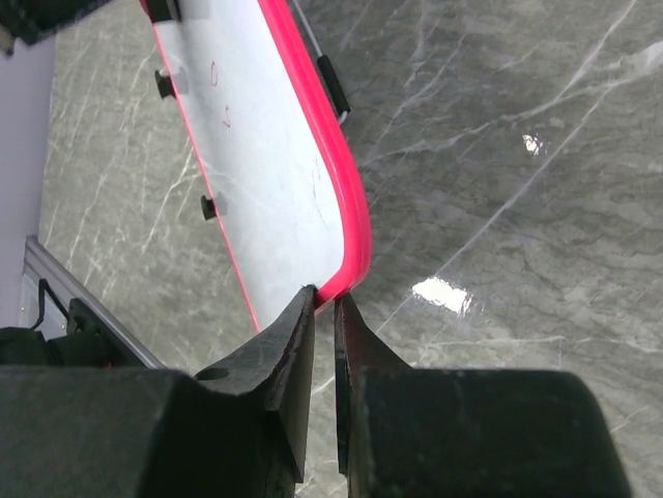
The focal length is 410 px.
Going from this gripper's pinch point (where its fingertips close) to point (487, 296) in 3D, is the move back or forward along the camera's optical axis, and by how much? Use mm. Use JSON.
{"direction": "forward", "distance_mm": 132}

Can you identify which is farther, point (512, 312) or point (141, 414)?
point (512, 312)

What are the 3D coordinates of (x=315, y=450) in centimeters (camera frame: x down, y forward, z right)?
(19.1, 38.1, -2.3)

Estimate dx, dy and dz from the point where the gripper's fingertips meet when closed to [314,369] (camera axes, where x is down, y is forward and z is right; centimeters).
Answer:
(9.4, 22.4, -1.8)

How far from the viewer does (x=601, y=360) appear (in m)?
0.246

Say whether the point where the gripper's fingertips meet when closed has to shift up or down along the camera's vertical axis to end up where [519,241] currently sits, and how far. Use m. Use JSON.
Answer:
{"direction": "up", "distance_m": 0.022}

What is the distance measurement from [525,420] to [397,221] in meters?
0.288

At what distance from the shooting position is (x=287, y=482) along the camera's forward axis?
8.2cm

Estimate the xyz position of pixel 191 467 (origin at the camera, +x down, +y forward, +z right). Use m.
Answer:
(0.020, 0.037, -0.014)

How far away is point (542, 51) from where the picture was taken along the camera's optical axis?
0.823 feet

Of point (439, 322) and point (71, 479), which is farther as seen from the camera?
point (439, 322)

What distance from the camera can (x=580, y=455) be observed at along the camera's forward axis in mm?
29

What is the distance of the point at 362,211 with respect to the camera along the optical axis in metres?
0.102

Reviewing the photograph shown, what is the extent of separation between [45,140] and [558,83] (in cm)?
75.7

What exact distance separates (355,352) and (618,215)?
0.222 metres

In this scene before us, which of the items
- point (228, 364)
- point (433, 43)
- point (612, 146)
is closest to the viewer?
point (228, 364)

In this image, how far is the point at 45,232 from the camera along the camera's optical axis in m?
0.686

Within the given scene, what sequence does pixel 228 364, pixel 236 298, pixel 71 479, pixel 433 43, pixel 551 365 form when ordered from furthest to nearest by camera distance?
pixel 236 298 → pixel 433 43 → pixel 551 365 → pixel 228 364 → pixel 71 479

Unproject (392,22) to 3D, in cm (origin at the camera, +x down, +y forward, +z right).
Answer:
(-16.9, 30.5, 3.9)

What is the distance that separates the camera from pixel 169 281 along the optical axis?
1.607 ft

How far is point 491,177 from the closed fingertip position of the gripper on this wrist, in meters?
0.177

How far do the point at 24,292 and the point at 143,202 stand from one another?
16.93 inches

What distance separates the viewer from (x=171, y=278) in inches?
19.15

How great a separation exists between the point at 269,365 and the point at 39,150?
78.7cm

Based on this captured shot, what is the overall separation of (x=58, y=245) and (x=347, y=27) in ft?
1.970

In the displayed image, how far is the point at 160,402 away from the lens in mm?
32
